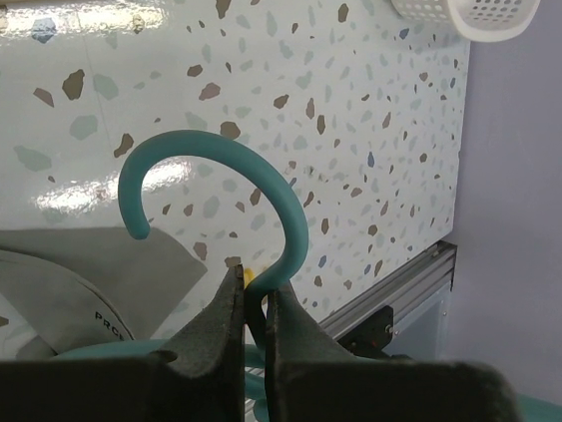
Is the point at (518, 102) nearer the camera than the point at (73, 237), or is it the reverse?
point at (73, 237)
How far away from the viewer does the point at (219, 196) sit? I need it in millimeters. Just the number.
353
Let me know the depth of the point at (341, 6). I need it in millimeters. Just the number.
386
Which sits in front relative to the camera, the point at (320, 82) or the point at (378, 189)?
point at (320, 82)
